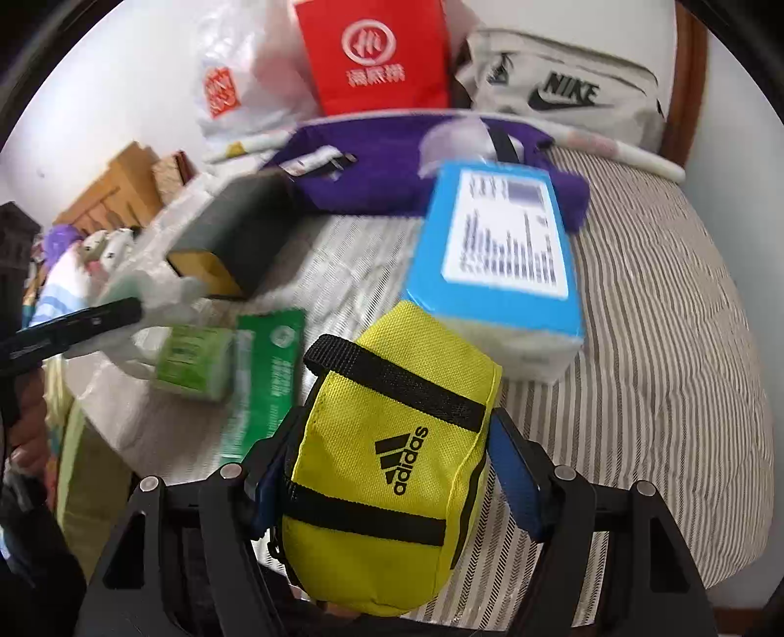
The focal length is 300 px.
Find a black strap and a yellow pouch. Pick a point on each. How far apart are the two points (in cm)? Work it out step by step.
Black strap: at (336, 355), depth ≈ 9.4 cm
Yellow pouch: at (385, 472), depth ≈ 8.4 cm
Gap across the image ≈ 3.8 cm
Depth gap = 9.4 - 8.4 = 1.0 cm
Straight-line distance = sqrt(gap across the image^2 + depth gap^2) = sqrt(3.8^2 + 1.0^2) = 3.9 cm
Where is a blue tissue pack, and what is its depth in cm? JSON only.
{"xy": [491, 270], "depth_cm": 14.1}
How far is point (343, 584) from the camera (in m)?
0.065
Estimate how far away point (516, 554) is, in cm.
12.0
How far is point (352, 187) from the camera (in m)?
0.251
